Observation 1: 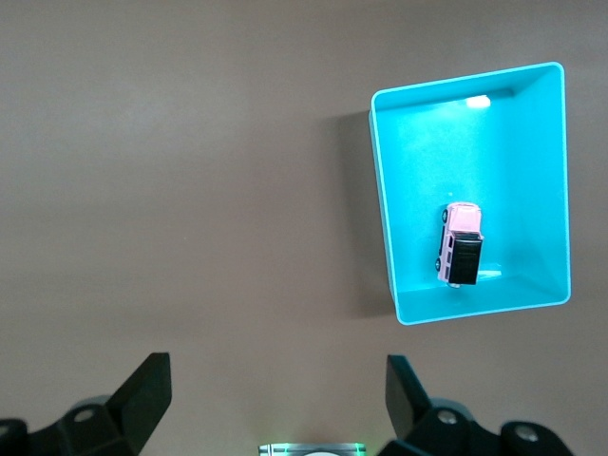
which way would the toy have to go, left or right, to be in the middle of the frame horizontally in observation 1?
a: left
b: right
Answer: a
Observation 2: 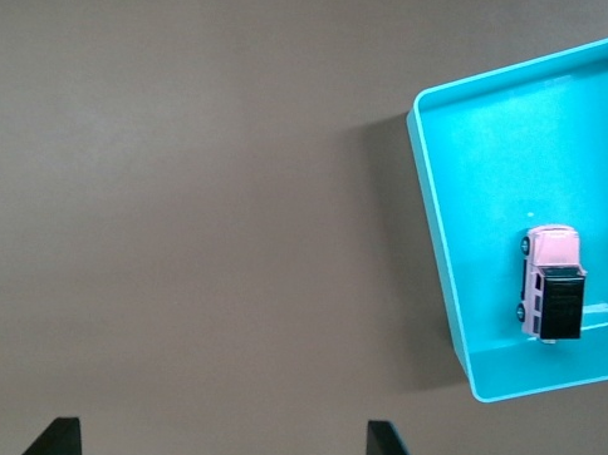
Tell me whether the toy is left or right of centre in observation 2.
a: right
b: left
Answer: a
